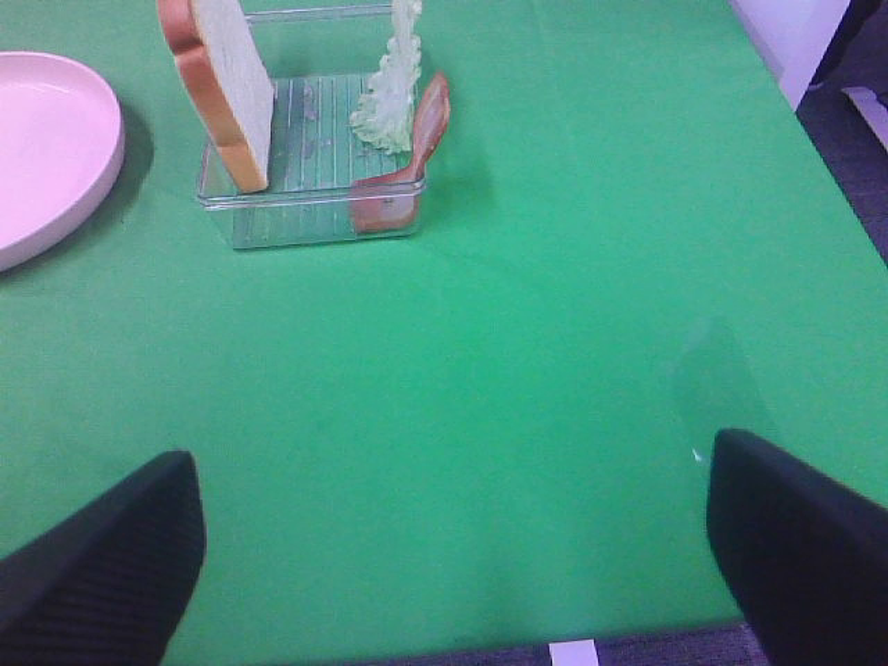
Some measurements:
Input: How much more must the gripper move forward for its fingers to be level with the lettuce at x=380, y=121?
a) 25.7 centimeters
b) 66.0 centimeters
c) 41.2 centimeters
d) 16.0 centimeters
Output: c)
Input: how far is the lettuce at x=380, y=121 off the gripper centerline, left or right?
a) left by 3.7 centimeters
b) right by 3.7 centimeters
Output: a)
